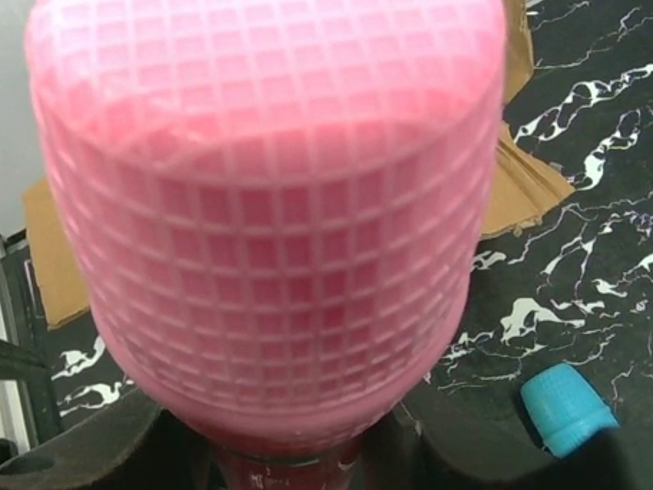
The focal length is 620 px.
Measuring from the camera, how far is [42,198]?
0.41m

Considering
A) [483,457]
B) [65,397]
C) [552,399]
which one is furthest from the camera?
[65,397]

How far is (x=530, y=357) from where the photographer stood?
0.44m

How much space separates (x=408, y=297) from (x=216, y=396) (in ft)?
0.08

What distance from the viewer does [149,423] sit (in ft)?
0.28

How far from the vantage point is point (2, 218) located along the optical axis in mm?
599

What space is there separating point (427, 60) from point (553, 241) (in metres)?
0.46

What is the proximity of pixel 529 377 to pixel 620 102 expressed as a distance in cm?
25.1

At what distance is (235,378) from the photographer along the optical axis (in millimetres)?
70

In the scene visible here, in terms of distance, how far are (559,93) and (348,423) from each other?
0.52 meters

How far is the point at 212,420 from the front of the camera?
0.08m

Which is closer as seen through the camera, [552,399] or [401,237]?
[401,237]

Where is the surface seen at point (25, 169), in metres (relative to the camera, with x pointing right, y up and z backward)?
(-0.281, 0.070, -0.565)

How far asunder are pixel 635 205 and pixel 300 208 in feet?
1.61

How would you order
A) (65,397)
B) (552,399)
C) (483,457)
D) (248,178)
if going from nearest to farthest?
(248,178)
(483,457)
(552,399)
(65,397)

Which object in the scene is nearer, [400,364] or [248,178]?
[248,178]

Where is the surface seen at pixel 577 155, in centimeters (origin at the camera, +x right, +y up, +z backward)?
(20.2, 7.2, -51.2)

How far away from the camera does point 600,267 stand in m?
0.46

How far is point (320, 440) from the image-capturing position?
0.09m

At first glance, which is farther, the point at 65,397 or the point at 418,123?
the point at 65,397

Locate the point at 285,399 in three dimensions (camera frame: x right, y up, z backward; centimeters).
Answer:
(-0.5, -1.8, -7.3)

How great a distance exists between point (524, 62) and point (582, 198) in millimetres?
176

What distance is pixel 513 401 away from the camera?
1.411 feet
